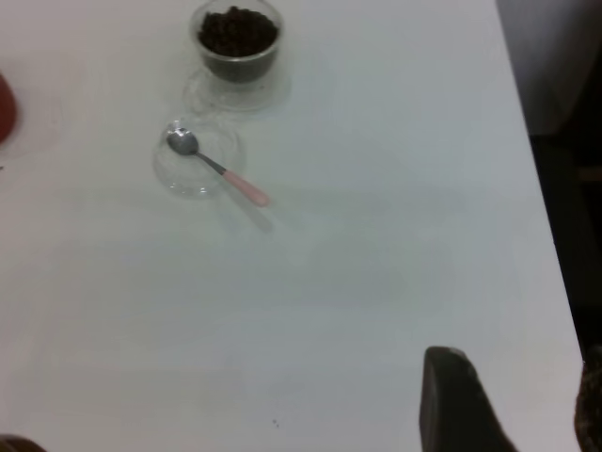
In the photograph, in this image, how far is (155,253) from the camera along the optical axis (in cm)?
49.7

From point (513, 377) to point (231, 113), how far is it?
350mm

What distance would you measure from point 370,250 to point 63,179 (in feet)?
0.932

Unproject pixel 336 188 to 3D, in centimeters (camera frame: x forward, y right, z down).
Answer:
(53.6, 3.8, -4.0)

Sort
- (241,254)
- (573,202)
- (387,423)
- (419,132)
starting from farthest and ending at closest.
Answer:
(573,202)
(419,132)
(241,254)
(387,423)

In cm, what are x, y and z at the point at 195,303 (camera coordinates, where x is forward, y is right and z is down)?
(47.9, -8.5, 6.1)

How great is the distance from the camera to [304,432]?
1.431ft

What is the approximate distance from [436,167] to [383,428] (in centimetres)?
25.1

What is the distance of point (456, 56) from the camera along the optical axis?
2.034 feet

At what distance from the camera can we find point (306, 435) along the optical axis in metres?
0.435

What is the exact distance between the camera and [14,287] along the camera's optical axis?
18.73 inches

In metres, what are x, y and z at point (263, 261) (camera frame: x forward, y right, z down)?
(0.499, -0.028, 0.026)

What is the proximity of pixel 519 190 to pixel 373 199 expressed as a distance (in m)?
0.139

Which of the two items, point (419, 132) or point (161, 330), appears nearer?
point (161, 330)

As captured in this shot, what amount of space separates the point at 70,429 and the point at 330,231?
26.3 cm

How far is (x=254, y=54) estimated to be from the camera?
1.798 ft

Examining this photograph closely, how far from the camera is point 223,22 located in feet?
1.802

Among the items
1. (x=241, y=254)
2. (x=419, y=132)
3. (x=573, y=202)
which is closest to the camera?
(x=241, y=254)

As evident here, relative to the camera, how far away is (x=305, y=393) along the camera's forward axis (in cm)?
45.0

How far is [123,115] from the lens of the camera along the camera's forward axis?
55.8cm

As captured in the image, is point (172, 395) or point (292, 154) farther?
point (292, 154)

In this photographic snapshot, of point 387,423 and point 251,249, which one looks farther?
point 251,249

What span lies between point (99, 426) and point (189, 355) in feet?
0.269
